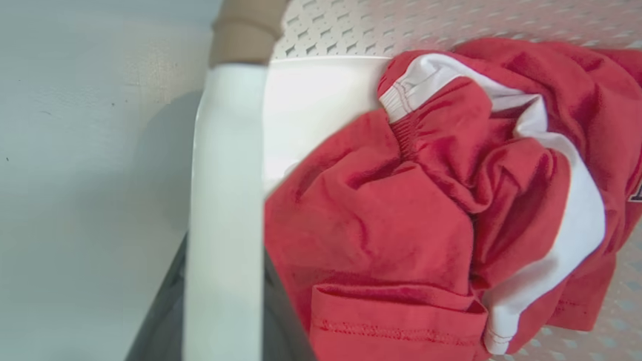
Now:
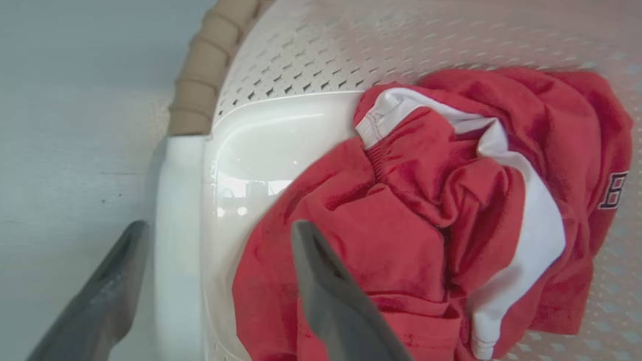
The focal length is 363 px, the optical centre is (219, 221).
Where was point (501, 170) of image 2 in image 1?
[546, 153]
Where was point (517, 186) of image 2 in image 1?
[562, 171]
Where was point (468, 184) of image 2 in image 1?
[508, 167]
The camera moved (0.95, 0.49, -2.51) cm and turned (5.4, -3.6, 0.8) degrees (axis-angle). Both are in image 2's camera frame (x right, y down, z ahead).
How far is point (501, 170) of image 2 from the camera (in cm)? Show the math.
Same point in image 1: (546, 153)
Lens distortion: too large to triangulate
Depth by eye: about 14.9 cm
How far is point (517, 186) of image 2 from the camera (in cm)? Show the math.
Same point in image 1: (562, 171)
Lens distortion: too large to triangulate
Depth by eye: about 14.6 cm
